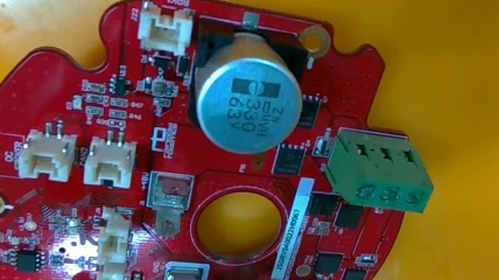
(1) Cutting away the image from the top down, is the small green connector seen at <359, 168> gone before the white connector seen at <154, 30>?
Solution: no
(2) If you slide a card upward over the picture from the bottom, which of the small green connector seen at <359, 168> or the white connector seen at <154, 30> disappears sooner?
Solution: the small green connector
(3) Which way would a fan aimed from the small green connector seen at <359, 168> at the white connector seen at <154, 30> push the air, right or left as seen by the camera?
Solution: left
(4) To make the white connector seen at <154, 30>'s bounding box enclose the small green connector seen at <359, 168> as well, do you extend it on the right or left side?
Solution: right
